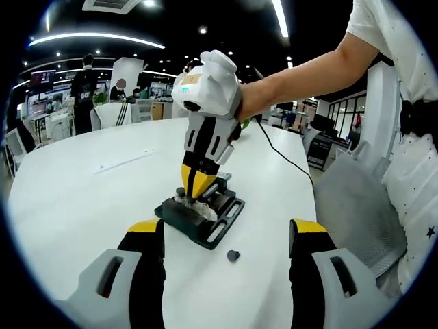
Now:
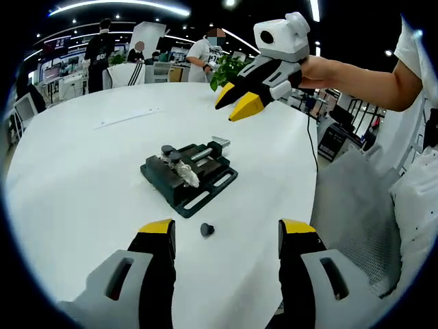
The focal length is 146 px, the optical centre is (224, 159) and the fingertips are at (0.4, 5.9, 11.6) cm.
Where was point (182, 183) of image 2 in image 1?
[203, 220]
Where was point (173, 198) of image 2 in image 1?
[197, 235]
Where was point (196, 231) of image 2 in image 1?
[223, 258]
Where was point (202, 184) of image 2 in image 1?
[218, 218]
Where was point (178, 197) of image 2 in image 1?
[203, 234]
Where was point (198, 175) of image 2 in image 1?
[215, 211]
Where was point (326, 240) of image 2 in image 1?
[335, 240]
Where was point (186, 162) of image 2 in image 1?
[201, 201]
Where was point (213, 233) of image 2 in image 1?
[239, 258]
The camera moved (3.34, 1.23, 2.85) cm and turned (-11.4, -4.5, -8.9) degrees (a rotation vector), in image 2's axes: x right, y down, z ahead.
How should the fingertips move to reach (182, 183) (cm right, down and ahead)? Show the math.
Same point in image 1: (203, 220)
Lens distortion: small
Corrected for the turn = (203, 220) rotated by (11.4, 4.5, 8.9) degrees = (209, 185)
Disparity in x = 209 - 182 = 27 px
Pixels from centre = 209 - 224 = -15 px
Depth = (focal length * move right - pixels from centre * move ahead) / disparity = (146 * 3.34 - (-15) * 2.85) / 27 = (487.64 - (-42.75)) / 27 = 530.39 / 27 = 19.6 cm
Right of the camera: about -5.9 cm
Down from the camera: about 3.4 cm
From the fingertips = (right, down, depth) - fingertips = (-5.9, 3.4, 19.6) - (0.4, 5.9, 11.6) = (-6.3, -2.5, 8.0) cm
Would the fingertips close on that exact spot? no
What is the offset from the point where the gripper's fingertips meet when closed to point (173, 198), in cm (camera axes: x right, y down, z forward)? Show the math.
Same point in image 1: (197, 235)
Lens distortion: significant, but it mostly cancels in the depth
Corrected for the turn = (197, 235) rotated by (11.4, 4.5, 8.9) degrees = (202, 197)
Disparity in x = 202 - 173 = 29 px
Pixels from centre = 202 - 224 = -22 px
Depth = (focal length * move right - pixels from centre * move ahead) / disparity = (146 * 3.34 - (-22) * 2.85) / 29 = (487.64 - (-62.7)) / 29 = 550.34 / 29 = 19.0 cm
Right of the camera: about -7.1 cm
Down from the camera: about 5.5 cm
From the fingertips = (right, down, depth) - fingertips = (-7.1, 5.5, 19.0) - (0.4, 5.9, 11.6) = (-7.5, -0.4, 7.4) cm
Would the fingertips close on that exact spot? no
